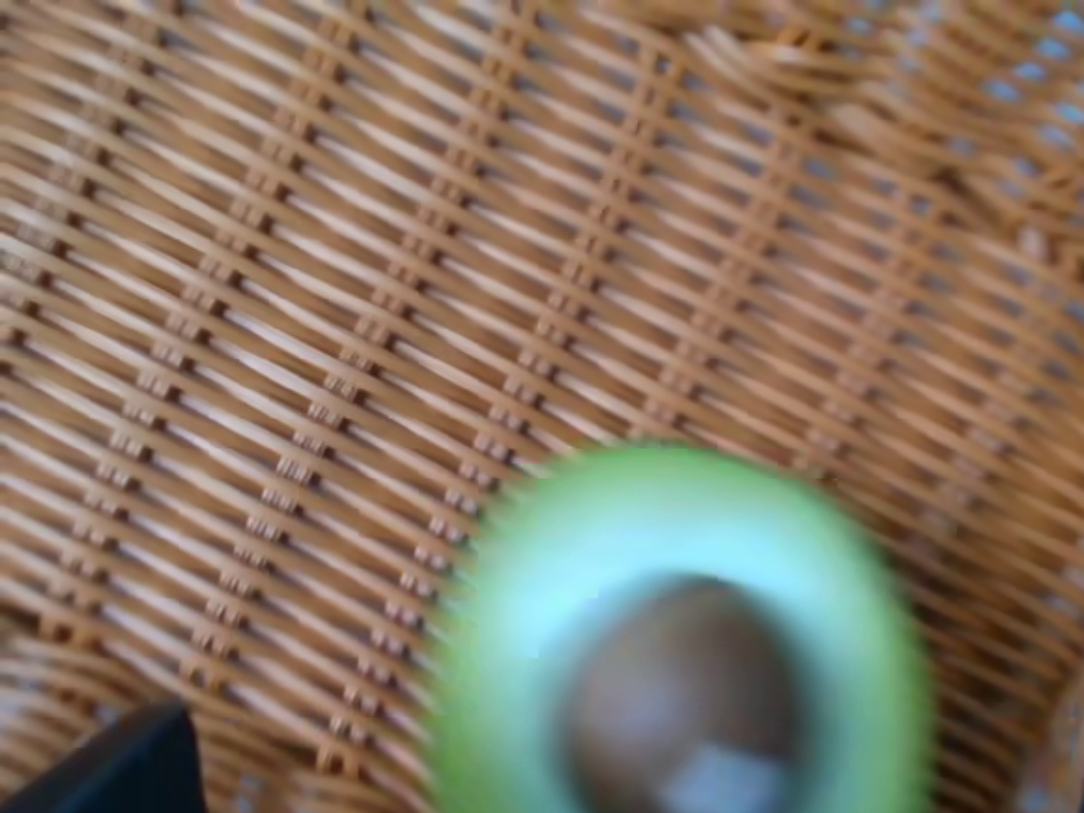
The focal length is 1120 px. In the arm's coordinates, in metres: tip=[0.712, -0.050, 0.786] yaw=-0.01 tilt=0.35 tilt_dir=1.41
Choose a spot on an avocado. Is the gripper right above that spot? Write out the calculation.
Avocado: pixel (683, 683)
Going straight down, the gripper lands at: (610, 657)
Error right in the picture ≈ 0.010 m
Error up in the picture ≈ -0.004 m
Picture right, in the arm's axes = (cos(yaw), sin(yaw)) = (cos(-0.01), sin(-0.01)) = (1.000, -0.010)
Picture up, in the arm's axes = (-sin(yaw), cos(yaw)) = (0.010, 1.000)
Move = error right × picture right + error up × picture up = 0.010 × (1.000, -0.010) + (-0.004) × (0.010, 1.000) = (0.010, -0.004) m
New position = tip + move = (0.712, -0.050) + (0.010, -0.004) = (0.722, -0.054) m
Length of the move = √(0.010² + (-0.004)²) = 0.011 m
Lined up (within 0.02 m)? 0.011 < 0.02, so yes
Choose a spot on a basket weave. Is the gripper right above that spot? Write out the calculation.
Basket weave: pixel (374, 281)
Going straight down, the gripper lands at: (610, 657)
Error right in the picture ≈ -0.039 m
Error up in the picture ≈ 0.059 m
Picture right, in the arm's axes = (cos(yaw), sin(yaw)) = (cos(-0.01), sin(-0.01)) = (1.000, -0.010)
Picture up, in the arm's axes = (-sin(yaw), cos(yaw)) = (0.010, 1.000)
Move = error right × picture right + error up × picture up = -0.039 × (1.000, -0.010) + 0.059 × (0.010, 1.000) = (-0.038, 0.059) m
New position = tip + move = (0.712, -0.050) + (-0.038, 0.059) = (0.674, 0.009) m
Length of the move = √((-0.038)² + 0.059²) = 0.070 m
Lined up (within 0.02 m)? 0.070 ≥ 0.02, so no
